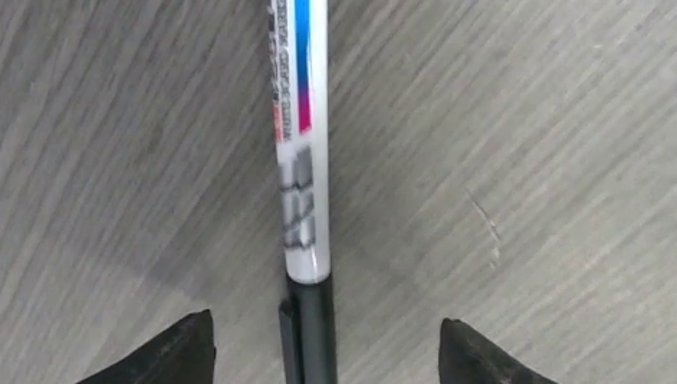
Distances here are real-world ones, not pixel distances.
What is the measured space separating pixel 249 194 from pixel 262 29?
0.037 meters

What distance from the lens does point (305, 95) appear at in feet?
0.402

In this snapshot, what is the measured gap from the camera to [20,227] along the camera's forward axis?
0.142 meters

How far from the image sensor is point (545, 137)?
133 millimetres

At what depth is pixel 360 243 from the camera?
147mm

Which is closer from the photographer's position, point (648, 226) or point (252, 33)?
point (252, 33)

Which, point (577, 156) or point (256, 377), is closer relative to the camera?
point (577, 156)

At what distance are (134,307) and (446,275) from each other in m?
0.079

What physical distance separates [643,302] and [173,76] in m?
0.128

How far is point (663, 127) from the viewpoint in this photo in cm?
13.3

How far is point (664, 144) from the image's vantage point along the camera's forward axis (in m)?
0.134

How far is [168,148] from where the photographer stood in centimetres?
13.2

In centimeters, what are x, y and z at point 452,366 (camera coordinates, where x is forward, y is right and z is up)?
(12.6, 2.3, -3.6)

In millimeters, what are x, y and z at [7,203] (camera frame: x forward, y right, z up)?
(138, -74, -3)

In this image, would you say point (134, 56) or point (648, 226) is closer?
point (134, 56)

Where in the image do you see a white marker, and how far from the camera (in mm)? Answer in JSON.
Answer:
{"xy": [298, 121], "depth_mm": 125}

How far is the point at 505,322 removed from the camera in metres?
0.162

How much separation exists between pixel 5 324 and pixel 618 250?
15.7 cm
